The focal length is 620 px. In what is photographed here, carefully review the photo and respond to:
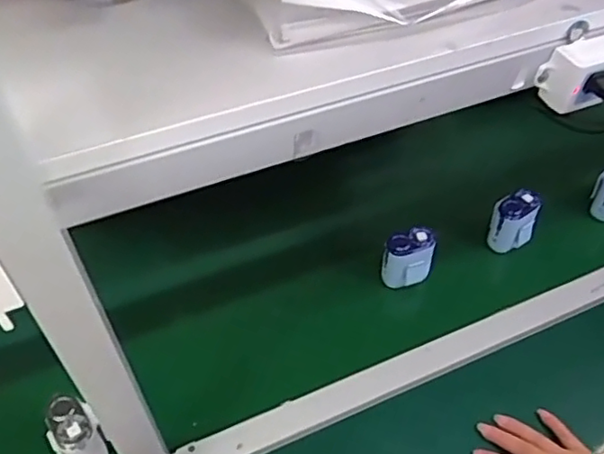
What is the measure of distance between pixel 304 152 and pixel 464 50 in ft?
0.471

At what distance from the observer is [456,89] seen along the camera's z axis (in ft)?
1.630

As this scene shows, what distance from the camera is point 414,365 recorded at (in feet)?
2.596

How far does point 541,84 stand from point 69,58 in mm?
381

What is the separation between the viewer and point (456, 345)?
807 millimetres

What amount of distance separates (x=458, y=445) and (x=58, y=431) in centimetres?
44.9

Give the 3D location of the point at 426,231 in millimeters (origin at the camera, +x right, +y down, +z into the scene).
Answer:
(168, 7, 840)

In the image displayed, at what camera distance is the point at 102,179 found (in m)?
0.420

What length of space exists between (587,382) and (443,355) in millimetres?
173

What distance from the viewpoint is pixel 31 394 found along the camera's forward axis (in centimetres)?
75.2

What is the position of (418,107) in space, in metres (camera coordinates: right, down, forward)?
(0.092, -0.095, 0.492)

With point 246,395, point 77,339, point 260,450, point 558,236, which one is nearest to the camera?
point 77,339

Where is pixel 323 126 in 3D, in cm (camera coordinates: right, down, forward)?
(1.6, -7.4, 46.1)

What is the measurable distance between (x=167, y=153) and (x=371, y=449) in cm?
47.0

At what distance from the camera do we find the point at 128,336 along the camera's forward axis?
0.874 meters

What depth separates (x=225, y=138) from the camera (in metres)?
0.435

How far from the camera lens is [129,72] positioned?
0.465 metres

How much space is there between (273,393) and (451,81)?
57.9 centimetres

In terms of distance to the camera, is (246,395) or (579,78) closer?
(579,78)

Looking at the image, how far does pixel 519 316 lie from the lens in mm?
836

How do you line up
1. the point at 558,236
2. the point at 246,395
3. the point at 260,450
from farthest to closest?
the point at 558,236, the point at 246,395, the point at 260,450

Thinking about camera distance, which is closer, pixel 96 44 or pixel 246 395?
pixel 96 44

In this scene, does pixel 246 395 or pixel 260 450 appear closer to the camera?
pixel 260 450
